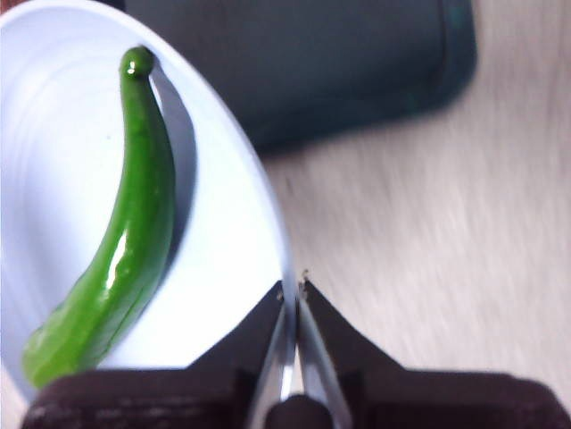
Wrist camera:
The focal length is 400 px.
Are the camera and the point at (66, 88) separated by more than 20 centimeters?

nope

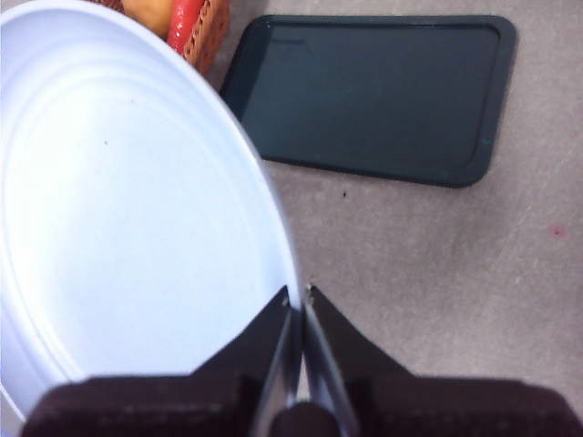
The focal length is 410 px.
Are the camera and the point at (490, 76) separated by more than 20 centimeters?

yep

